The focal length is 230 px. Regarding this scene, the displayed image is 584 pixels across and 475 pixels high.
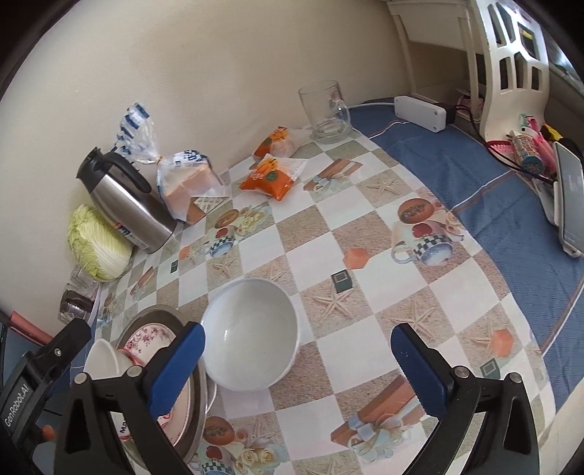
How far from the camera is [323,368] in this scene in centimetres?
20.5

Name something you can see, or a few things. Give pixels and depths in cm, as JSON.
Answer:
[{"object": "checked tablecloth", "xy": [364, 205], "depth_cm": 28.9}]

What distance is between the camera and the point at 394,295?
0.21 metres

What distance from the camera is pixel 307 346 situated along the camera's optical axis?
0.22 m

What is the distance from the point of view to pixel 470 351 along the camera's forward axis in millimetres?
153

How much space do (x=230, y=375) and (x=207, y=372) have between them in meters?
0.02

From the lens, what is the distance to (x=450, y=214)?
0.23 m

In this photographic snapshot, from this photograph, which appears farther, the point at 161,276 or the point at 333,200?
the point at 161,276

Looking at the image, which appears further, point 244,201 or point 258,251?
point 244,201

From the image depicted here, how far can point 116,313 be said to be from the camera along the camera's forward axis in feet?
1.30

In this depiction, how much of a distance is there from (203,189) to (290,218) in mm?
183

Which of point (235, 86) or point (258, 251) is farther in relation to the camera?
point (235, 86)

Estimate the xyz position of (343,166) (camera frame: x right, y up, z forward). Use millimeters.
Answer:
(79, 152, 347)

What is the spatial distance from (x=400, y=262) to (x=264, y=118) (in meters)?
0.43

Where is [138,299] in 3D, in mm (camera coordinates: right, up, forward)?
(-328, -87, 379)

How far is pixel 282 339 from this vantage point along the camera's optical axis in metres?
0.22

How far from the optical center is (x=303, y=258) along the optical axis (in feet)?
0.93

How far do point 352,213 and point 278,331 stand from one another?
0.581 ft
